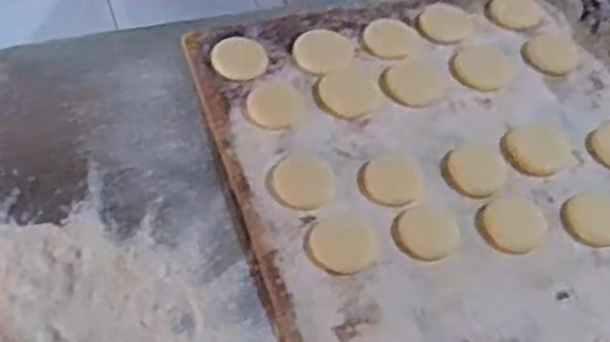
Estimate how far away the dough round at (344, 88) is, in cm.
70.3
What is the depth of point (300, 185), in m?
0.640
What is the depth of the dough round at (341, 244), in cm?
60.8
